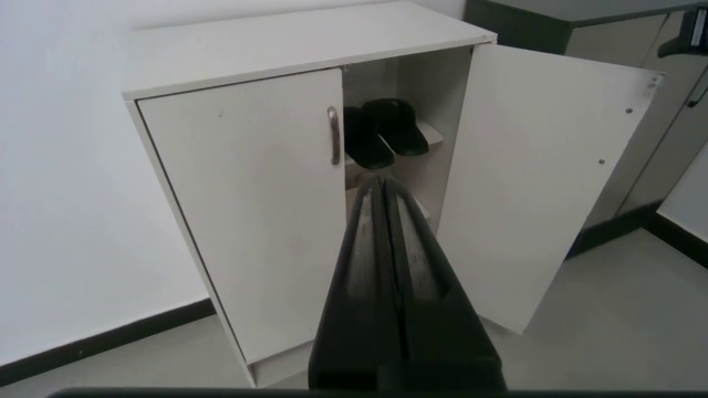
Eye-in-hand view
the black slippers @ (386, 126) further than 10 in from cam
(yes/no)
yes
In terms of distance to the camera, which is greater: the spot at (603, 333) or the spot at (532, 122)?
The farther one is the spot at (603, 333).
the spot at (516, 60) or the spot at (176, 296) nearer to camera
That's the spot at (516, 60).
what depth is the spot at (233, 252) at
It's about 20.2 in away.
